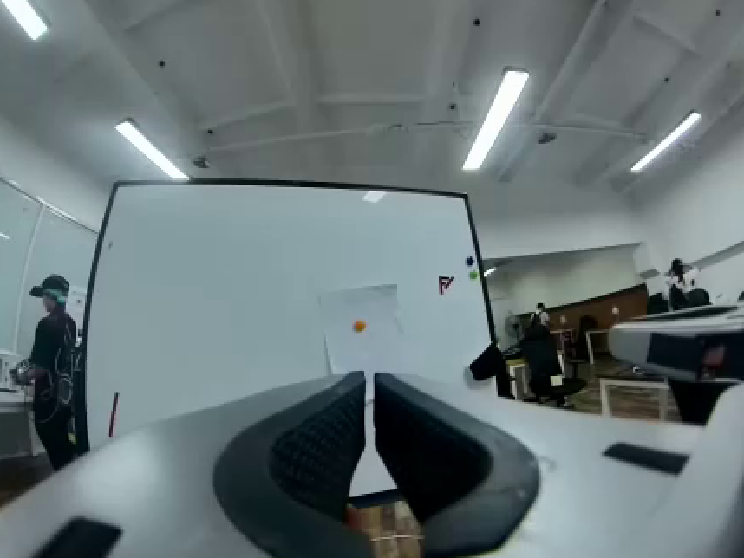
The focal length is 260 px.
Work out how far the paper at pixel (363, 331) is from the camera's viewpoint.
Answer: 27.2 in.
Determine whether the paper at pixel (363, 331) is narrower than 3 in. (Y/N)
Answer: N.
